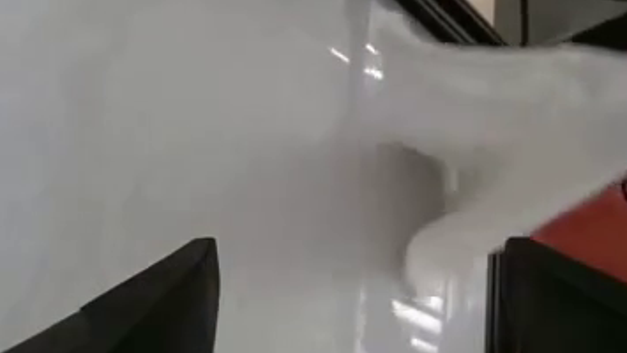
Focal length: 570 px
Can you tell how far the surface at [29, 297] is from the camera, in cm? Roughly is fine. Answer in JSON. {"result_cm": 29}
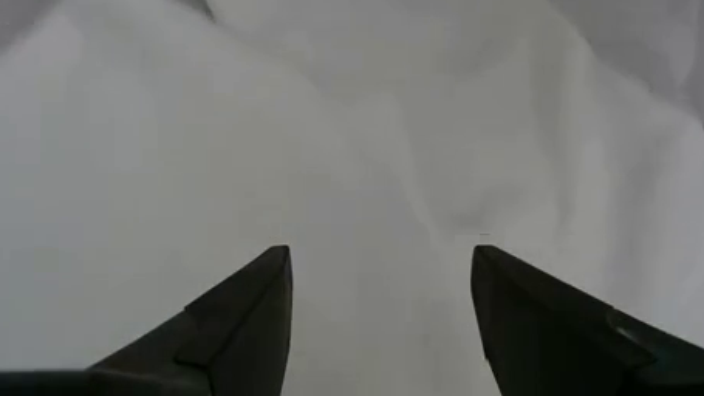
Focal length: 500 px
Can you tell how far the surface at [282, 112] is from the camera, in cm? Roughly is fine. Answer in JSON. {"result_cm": 19}
